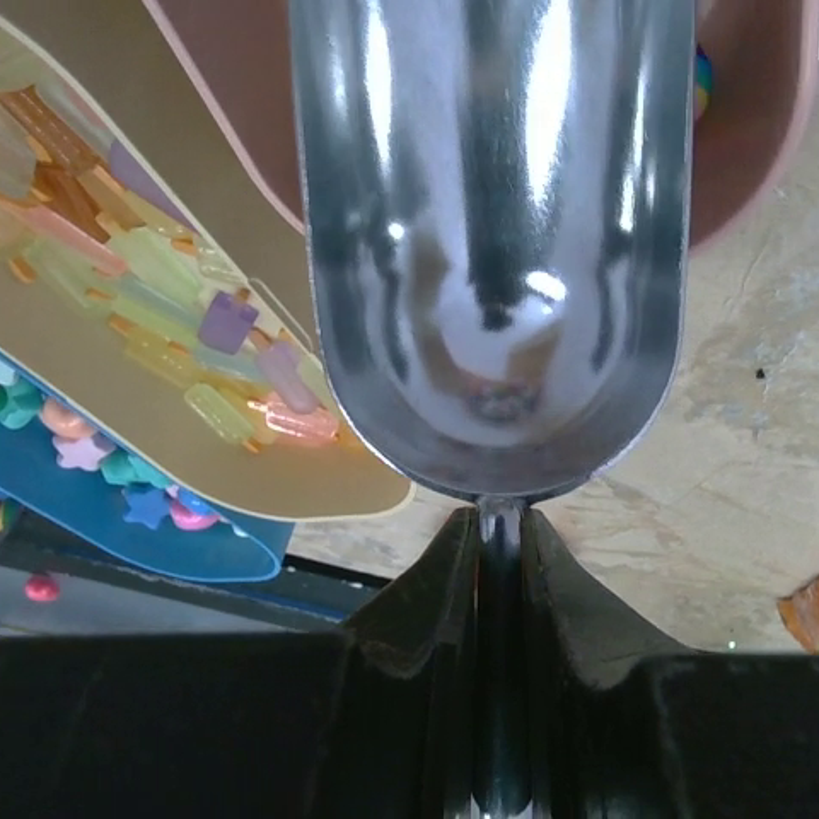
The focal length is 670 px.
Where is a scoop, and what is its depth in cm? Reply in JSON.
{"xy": [495, 149], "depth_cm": 9.3}
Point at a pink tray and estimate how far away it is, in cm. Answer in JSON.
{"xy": [229, 43], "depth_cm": 12.2}
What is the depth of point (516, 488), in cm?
10.9
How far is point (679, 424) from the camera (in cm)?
23.9
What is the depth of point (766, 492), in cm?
26.5
